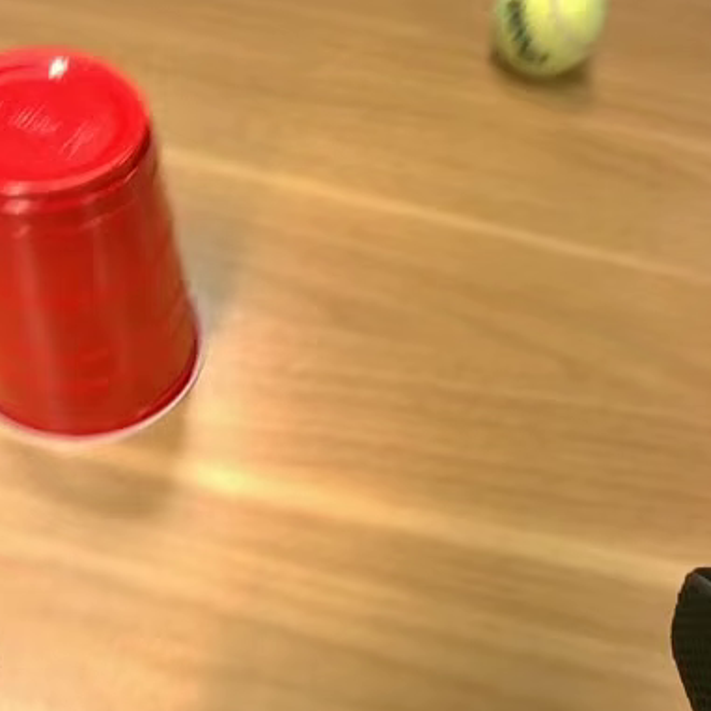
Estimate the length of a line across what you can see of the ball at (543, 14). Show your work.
Physical size ≈ 6.1 cm
Opposite edges: (493, 14), (603, 14)
Size in pixels = 603 - 493 = 110 px
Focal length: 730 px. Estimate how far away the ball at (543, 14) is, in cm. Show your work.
Distance from the camera = focal length * physical size / size in pixels = 730 * 6.1 / 110 = 40.5 cm
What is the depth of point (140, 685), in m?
0.232
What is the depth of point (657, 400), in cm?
32.6
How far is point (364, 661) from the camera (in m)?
0.247
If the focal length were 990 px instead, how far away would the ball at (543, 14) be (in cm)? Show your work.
Distance from the camera = focal length * physical size / size in pixels = 990 * 6.1 / 110 = 54.9 cm
